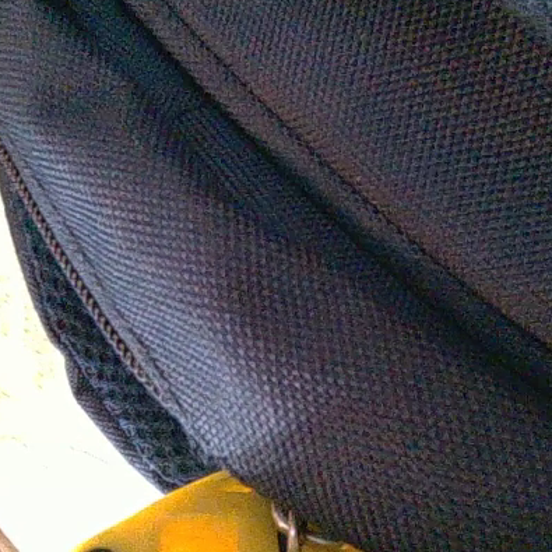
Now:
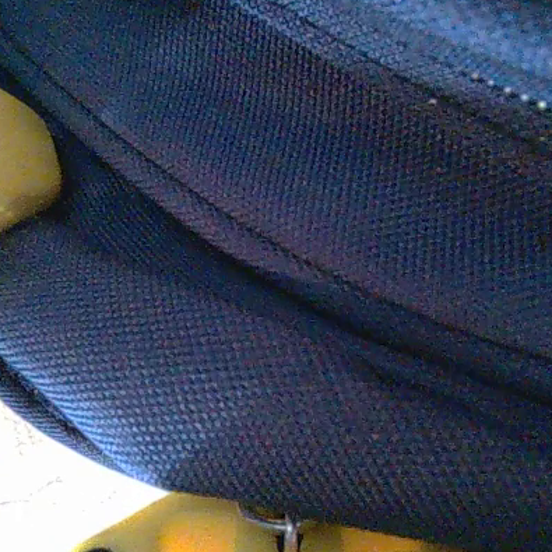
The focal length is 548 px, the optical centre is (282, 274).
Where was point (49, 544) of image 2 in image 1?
[61, 490]
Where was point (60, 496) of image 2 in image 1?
[79, 441]
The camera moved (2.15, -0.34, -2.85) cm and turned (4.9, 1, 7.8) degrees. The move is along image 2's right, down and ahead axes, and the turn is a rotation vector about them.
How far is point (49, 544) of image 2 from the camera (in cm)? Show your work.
In image 1: (61, 490)
Lens distortion: small
Corrected for the turn = (61, 490) rotated by (-4.9, -1, -7.8) degrees = (77, 578)
Shift in y = 578 - 544 = 34 px
Pixels from centre = 578 - 274 = 304 px
Depth = (focal length × move down - pixels from centre × move ahead) / shift = (548 × (-0.34) - 304 × (-2.85)) / 34 = (-186.32 - (-866.4)) / 34 = 680.08 / 34 = 20.0 cm
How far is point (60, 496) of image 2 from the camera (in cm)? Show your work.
In image 1: (79, 441)
Lens distortion: small
Corrected for the turn = (79, 441) rotated by (-4.9, -1, -7.8) degrees = (90, 523)
Shift in x = 90 - 60 = 30 px
Pixels from centre = 90 - 282 = -192 px
Depth = (focal length × move right - pixels from centre × move ahead) / shift = (548 × 2.15 - (-192) × (-2.85)) / 30 = (1178.2 - 547.2) / 30 = 631 / 30 = 21.0 cm
